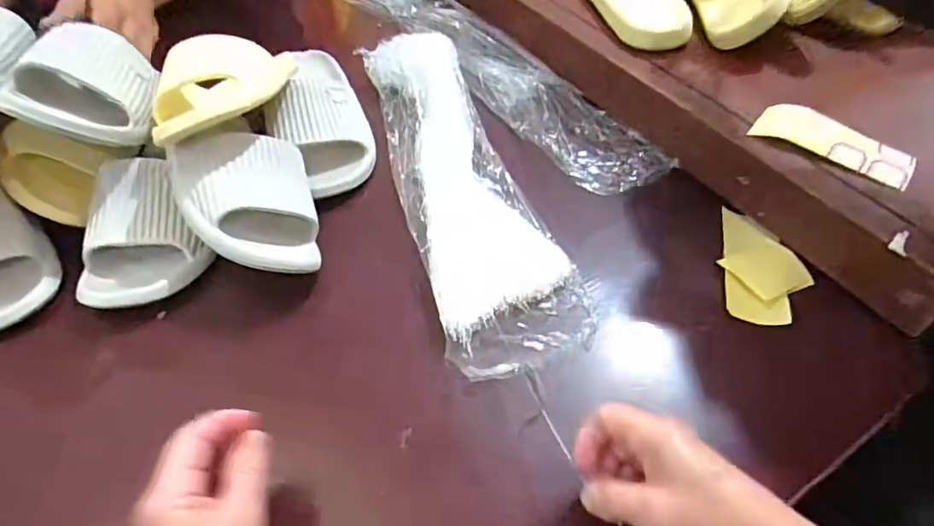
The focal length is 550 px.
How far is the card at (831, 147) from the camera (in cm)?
50.6
